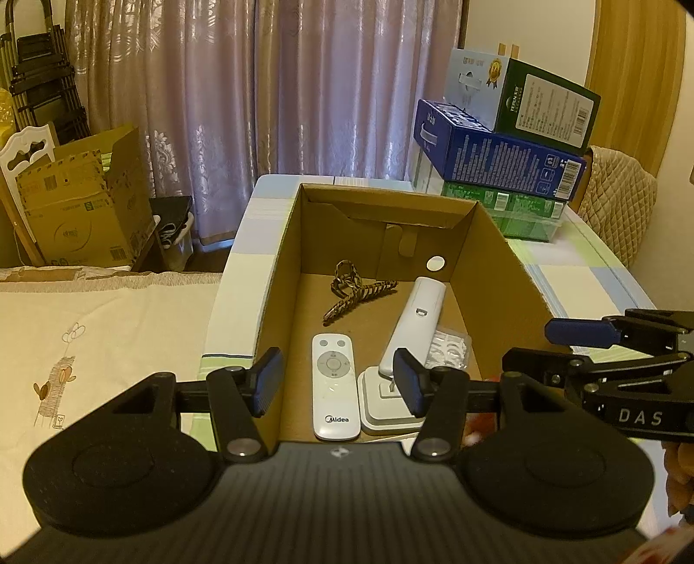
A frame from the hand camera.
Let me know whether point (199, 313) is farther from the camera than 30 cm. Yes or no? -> Yes.
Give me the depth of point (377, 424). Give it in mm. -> 260
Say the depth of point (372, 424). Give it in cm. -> 26
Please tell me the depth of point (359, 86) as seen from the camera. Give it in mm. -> 1243
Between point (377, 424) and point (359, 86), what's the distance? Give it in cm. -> 137
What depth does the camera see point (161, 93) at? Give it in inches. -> 45
